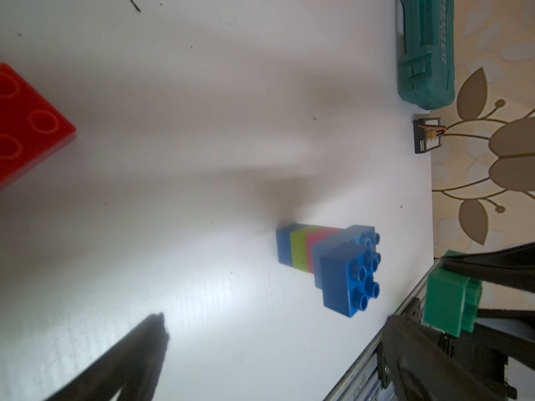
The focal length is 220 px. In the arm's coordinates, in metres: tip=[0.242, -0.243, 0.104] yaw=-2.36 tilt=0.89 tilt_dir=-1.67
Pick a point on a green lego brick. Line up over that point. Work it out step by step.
Green lego brick: at (449, 301)
Going straight down, the gripper lands at: (188, 280)
Error right in the picture ≈ 0.113 m
Error up in the picture ≈ -0.008 m
Picture right, in the arm's axes = (cos(yaw), sin(yaw)) = (cos(-2.36), sin(-2.36)) = (-0.710, -0.704)
Picture up, in the arm's axes = (-sin(yaw), cos(yaw)) = (0.704, -0.710)
Move = error right · picture right + error up · picture up = 0.113 · (-0.710, -0.704) + (-0.008) · (0.704, -0.710) = (-0.086, -0.074) m
New position = tip + move = (0.242, -0.243) + (-0.086, -0.074) = (0.156, -0.317) m
Distance to move = √((-0.086)² + (-0.074)²) = 0.113 m
Lined up before the move (within 0.02 m)? 0.113 ≥ 0.02, so no
